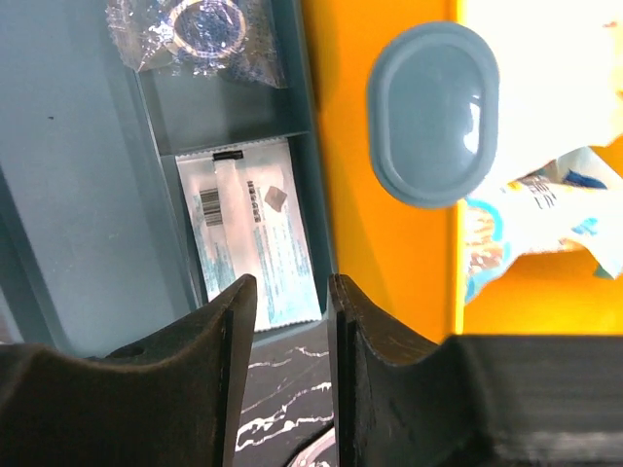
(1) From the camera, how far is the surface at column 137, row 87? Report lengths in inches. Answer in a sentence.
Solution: Measured from the camera, the surface at column 137, row 87 is 7.2 in away.
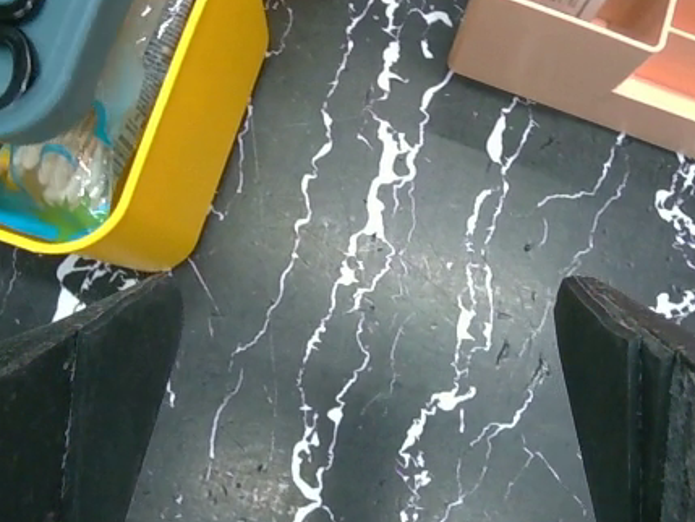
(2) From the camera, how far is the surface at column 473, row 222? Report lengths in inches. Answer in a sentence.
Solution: Measured from the camera, the surface at column 473, row 222 is 13.2 in away.
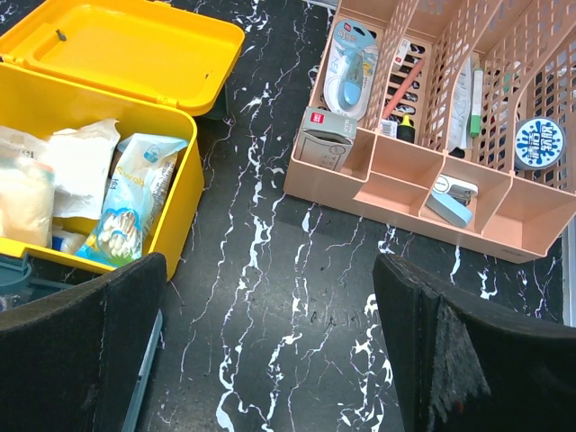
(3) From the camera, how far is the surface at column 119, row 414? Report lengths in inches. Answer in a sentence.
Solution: Measured from the camera, the surface at column 119, row 414 is 4.1 in away.
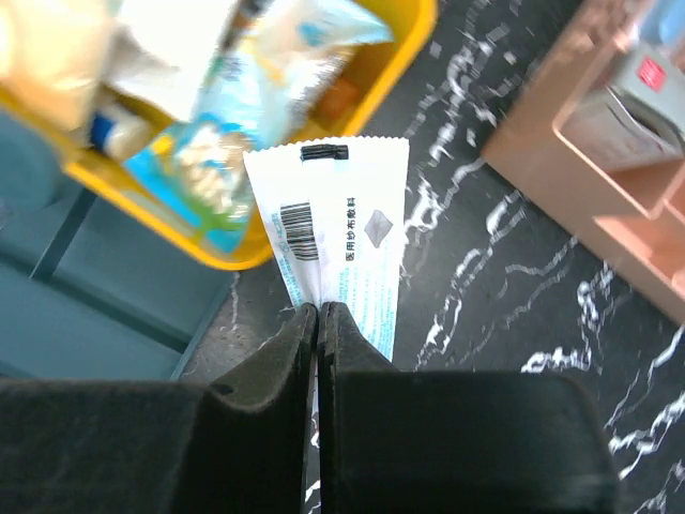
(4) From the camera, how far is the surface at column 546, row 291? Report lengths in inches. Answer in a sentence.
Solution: Measured from the camera, the surface at column 546, row 291 is 13.2 in away.
